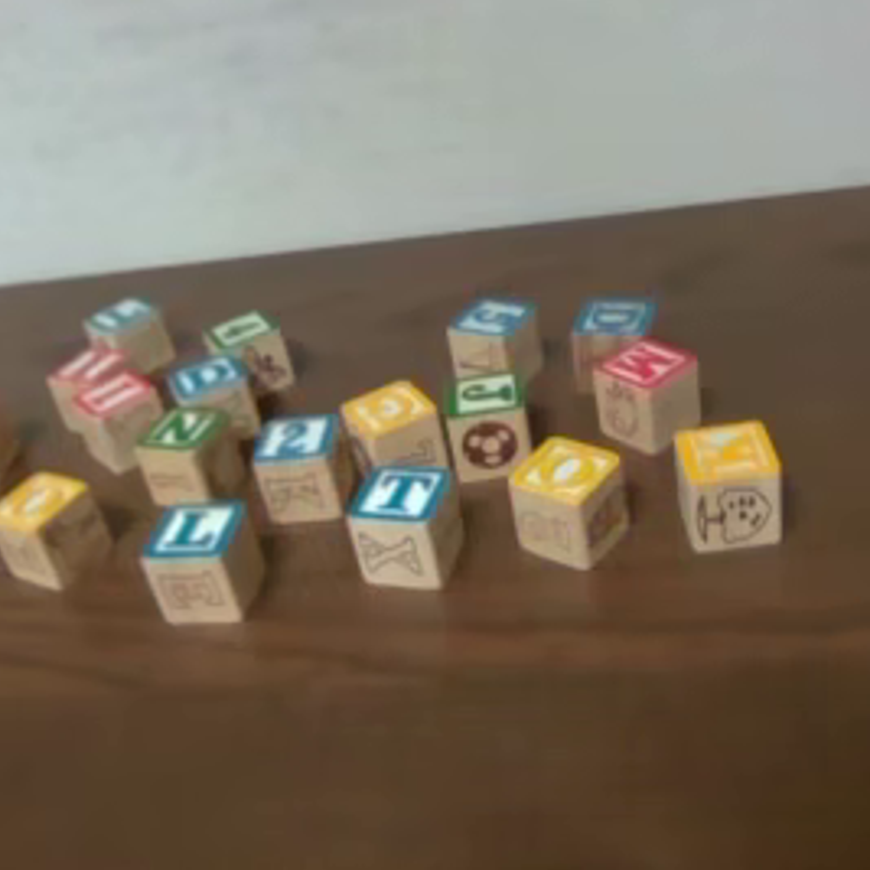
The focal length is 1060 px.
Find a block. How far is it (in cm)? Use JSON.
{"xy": [568, 487], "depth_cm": 35.3}
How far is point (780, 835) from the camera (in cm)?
26.6
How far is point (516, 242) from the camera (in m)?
0.605
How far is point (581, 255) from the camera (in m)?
0.572
